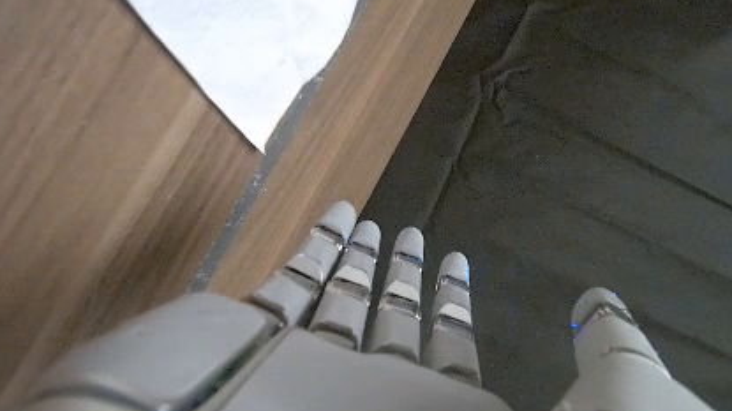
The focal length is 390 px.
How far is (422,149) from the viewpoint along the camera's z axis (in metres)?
0.532

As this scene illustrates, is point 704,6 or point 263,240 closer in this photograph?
point 263,240

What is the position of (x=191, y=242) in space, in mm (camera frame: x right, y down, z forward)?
(-95, 21, 239)

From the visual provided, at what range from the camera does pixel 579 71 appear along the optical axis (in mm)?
520

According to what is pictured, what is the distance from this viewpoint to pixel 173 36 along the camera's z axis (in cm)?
17.5

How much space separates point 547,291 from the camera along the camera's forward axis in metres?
0.470

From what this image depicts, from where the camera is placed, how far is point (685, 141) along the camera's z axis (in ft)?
1.559

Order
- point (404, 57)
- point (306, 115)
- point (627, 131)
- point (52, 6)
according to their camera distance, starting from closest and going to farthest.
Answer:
point (52, 6)
point (306, 115)
point (404, 57)
point (627, 131)

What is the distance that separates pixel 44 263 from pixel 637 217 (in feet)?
1.843

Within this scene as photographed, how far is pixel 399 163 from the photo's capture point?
53.3 cm

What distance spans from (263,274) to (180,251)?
113 mm

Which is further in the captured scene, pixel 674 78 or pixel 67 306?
pixel 674 78

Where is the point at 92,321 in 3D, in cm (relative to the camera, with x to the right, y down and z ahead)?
(-12.4, 5.1, 19.9)

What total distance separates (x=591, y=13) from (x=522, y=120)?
0.579 ft

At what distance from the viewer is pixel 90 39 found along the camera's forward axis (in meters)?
0.151

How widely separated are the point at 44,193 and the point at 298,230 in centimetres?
21.9

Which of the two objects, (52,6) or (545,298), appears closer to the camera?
(52,6)

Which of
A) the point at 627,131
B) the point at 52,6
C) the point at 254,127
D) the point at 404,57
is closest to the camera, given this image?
the point at 52,6

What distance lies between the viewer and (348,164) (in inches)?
16.04

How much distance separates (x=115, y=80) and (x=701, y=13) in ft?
2.229

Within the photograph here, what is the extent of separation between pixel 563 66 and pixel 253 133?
45.9cm

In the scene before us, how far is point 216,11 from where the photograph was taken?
0.614 feet

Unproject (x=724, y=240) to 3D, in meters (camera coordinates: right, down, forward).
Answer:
(0.468, 0.040, 0.443)
